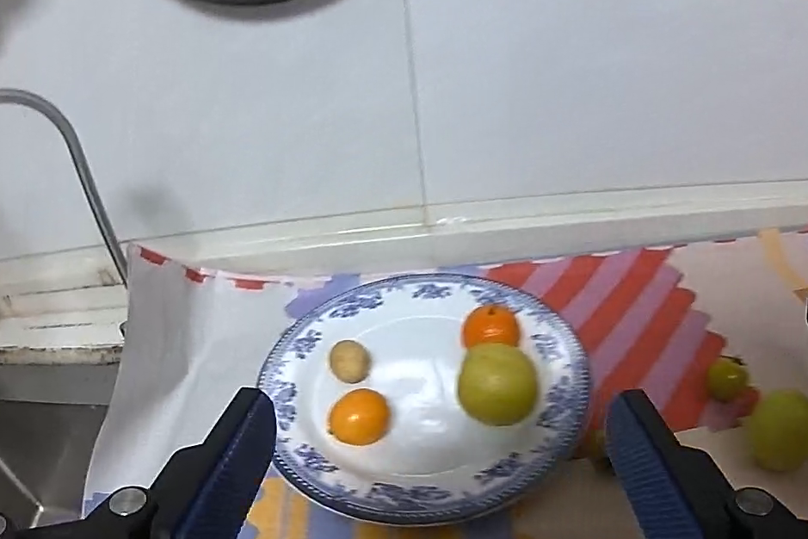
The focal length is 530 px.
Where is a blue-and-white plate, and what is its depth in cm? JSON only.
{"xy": [439, 467], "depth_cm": 28.7}
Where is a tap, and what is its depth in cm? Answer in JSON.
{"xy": [18, 97], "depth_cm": 23.2}
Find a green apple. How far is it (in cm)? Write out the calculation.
Pixel: (496, 385)
Edge pixels: (497, 343), (497, 425)
Size in pixels = 425 - 343 = 82 px
True size ~ 4.8 cm
Distance from the camera = focal length * true size / size in pixels = 530 * 4.8 / 82 = 31.0 cm
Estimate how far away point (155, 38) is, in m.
0.329
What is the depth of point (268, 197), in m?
0.412
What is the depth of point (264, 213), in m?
0.419
